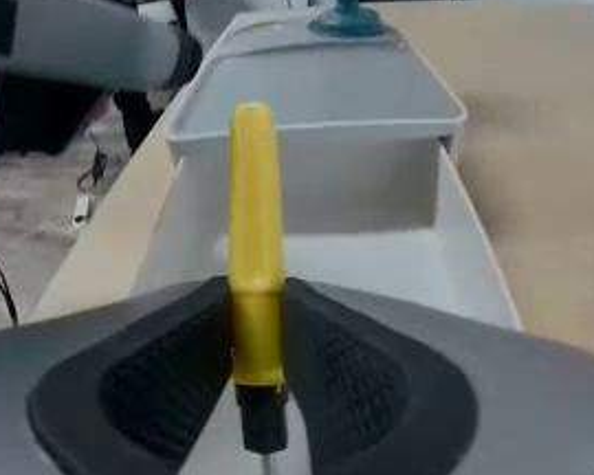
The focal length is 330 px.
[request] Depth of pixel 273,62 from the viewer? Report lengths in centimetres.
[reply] 26.3 centimetres.
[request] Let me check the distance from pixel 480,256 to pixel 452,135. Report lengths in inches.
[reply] 3.1 inches.
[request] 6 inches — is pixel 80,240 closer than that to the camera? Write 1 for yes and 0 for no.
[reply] 0
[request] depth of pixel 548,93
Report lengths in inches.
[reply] 13.5 inches.
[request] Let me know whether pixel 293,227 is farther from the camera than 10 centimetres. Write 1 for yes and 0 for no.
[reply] 1
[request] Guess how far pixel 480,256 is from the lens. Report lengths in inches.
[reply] 6.2 inches.
